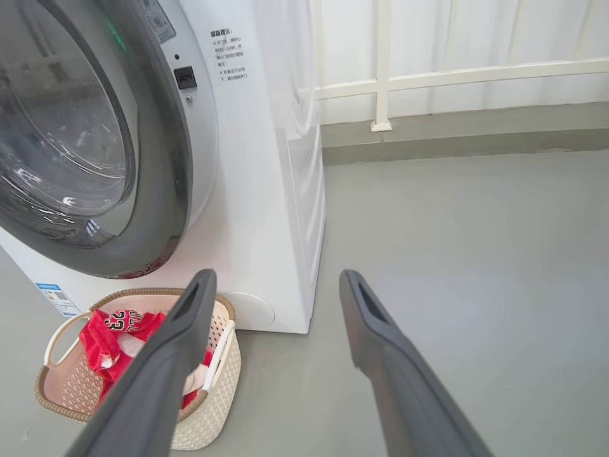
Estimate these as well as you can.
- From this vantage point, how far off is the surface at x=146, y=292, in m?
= 0.551
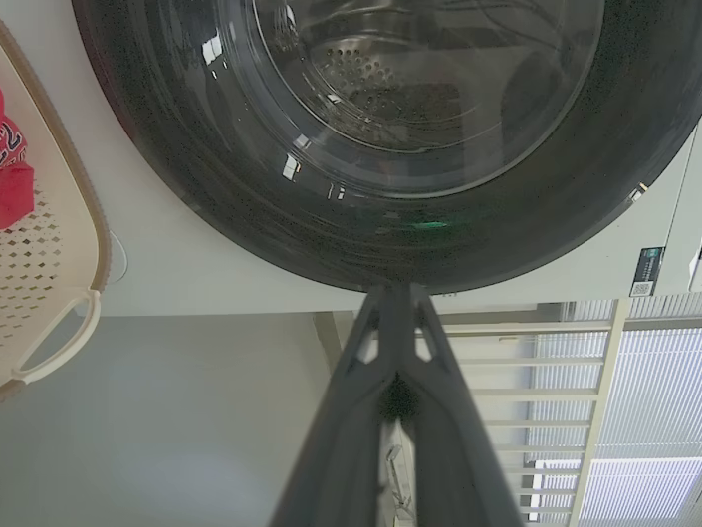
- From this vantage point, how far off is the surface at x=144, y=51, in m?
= 0.425
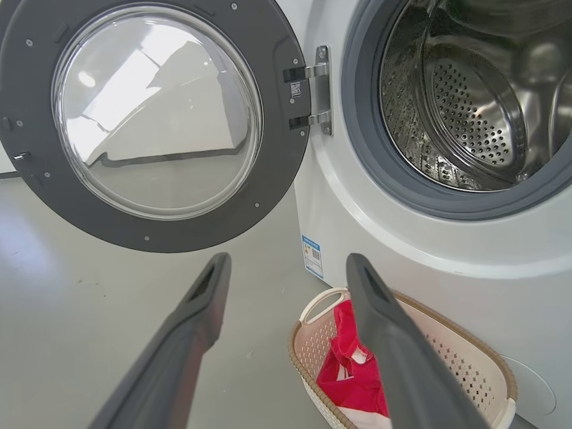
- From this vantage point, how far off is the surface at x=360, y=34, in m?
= 0.433
